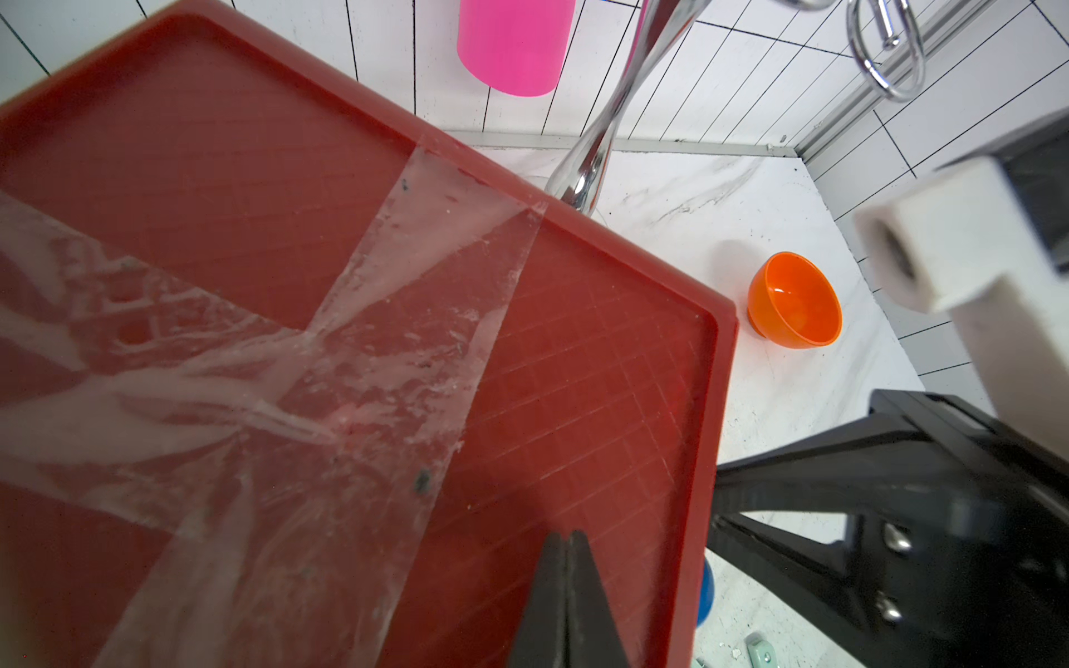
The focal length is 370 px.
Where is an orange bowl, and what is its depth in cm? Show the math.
Location: (793, 299)
Edges: (795, 253), (795, 348)
Apparent size = 348 - 253 = 95 px
Actual size: about 11.6 cm
Distance from the camera = focal length * actual size / apparent size = 370 * 11.6 / 95 = 45.2 cm
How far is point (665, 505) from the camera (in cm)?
10.5
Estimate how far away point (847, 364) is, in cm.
50.0
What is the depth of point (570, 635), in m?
0.06
